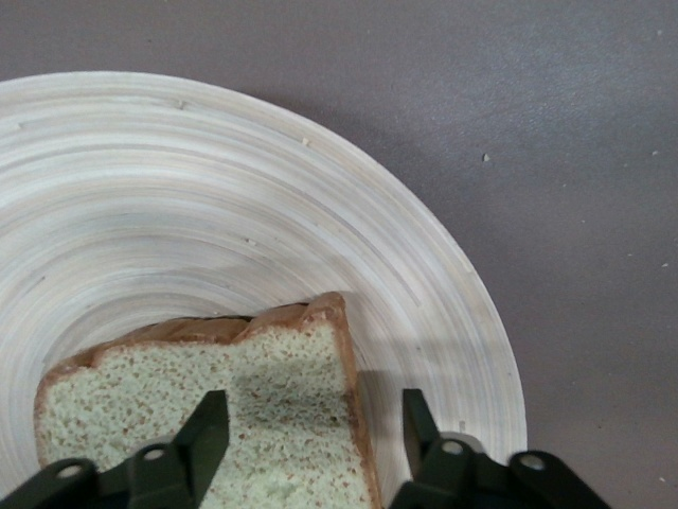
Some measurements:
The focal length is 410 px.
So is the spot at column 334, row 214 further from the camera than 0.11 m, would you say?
Yes
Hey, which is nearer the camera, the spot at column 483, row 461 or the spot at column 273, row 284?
spot at column 483, row 461
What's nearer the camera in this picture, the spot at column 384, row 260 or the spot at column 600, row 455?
spot at column 384, row 260
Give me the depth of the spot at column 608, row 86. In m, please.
0.167
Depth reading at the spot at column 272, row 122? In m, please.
0.135
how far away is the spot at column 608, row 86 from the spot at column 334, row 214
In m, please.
0.126
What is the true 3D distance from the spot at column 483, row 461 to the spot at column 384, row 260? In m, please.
0.071
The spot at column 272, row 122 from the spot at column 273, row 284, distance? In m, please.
0.066
